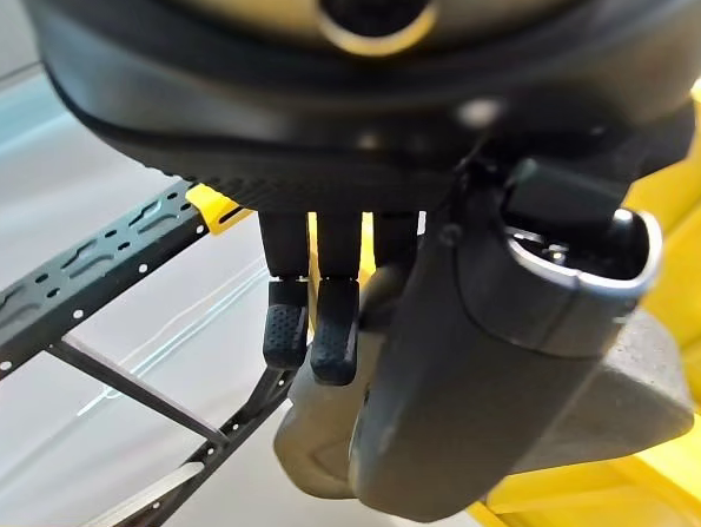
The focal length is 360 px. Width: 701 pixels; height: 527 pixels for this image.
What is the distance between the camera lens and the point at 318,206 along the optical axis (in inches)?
3.17

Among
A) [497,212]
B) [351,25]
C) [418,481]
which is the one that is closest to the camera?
[351,25]

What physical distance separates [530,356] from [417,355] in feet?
0.08

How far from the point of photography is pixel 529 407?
0.254 feet

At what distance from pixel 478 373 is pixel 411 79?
0.06 meters

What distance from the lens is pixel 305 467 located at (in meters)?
0.15

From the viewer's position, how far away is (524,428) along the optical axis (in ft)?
0.27

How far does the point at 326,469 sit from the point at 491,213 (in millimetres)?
136

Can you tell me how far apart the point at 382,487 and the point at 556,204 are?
0.09m

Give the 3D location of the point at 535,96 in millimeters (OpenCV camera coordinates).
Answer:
(27, -25, 53)

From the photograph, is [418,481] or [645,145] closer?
[645,145]

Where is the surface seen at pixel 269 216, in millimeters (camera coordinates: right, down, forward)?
(-25, -14, 112)

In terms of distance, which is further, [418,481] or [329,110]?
[418,481]

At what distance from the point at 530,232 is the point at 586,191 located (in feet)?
0.04

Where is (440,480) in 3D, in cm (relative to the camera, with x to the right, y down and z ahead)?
(2.5, 6.1, 9.6)

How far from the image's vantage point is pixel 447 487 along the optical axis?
3.84 inches

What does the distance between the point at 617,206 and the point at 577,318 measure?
0.02 m

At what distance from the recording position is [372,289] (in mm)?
126

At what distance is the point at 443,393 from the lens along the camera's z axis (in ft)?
0.26

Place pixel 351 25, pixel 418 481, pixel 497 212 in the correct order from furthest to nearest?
pixel 418 481 → pixel 497 212 → pixel 351 25

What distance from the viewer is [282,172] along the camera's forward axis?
0.211 feet

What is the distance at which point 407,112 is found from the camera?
56 mm
